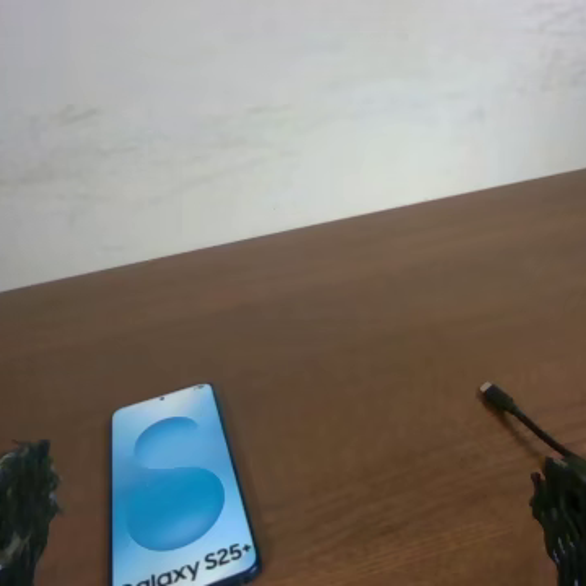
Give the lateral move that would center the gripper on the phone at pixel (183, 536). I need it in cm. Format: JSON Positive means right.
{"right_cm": -6.5}

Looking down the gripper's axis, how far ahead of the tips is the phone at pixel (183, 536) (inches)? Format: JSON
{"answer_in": 5.0}

